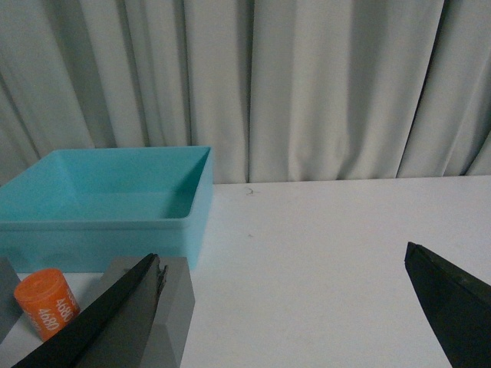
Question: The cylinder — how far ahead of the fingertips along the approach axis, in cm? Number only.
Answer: 14.0

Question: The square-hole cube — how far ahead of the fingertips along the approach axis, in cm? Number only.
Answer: 12.5

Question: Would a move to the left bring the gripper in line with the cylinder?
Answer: yes

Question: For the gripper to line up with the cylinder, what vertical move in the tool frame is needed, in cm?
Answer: down by 19.8

